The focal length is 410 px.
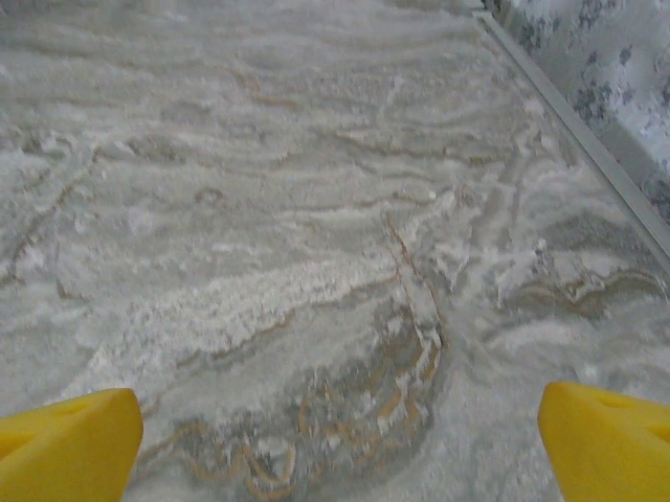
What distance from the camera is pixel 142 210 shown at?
0.213m

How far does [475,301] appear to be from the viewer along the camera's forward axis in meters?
0.195

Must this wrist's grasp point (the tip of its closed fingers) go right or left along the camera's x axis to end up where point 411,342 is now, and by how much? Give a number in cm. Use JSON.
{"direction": "right", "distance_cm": 3.2}

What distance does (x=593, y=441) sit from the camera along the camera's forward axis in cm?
7.6

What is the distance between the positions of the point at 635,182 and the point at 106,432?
1.241 ft

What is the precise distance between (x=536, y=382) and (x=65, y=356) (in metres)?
0.198

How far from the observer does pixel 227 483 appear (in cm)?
14.5

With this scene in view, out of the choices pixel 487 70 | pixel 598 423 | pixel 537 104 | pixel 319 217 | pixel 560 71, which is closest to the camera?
pixel 598 423

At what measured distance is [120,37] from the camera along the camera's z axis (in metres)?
0.308

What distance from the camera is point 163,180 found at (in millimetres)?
226

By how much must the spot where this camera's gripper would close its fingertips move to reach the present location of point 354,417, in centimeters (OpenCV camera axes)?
(0.6, 3.0, 6.7)

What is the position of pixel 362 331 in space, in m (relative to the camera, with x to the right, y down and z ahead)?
(0.012, 0.035, 0.182)

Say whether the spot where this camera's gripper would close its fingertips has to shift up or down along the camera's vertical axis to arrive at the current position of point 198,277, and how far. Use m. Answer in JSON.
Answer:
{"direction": "up", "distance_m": 0.023}

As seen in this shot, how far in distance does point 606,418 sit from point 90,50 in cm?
36.4

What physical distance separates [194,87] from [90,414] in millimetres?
251

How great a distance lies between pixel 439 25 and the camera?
13.90 inches

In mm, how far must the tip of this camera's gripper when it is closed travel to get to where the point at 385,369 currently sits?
83

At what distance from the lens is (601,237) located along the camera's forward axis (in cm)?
22.4

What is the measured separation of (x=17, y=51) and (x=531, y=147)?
36.2 cm

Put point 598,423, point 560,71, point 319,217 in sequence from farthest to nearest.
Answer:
point 560,71
point 319,217
point 598,423

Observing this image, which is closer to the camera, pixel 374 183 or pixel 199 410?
pixel 199 410

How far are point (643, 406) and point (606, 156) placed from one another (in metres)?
0.248

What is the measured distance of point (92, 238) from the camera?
20.1cm

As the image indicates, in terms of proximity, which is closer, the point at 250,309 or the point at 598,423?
the point at 598,423

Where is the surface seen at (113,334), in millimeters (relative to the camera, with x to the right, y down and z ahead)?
(-95, 35, 174)

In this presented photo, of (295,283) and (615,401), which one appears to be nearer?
(615,401)

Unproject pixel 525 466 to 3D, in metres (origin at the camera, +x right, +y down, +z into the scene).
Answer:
(0.072, 0.082, 0.154)
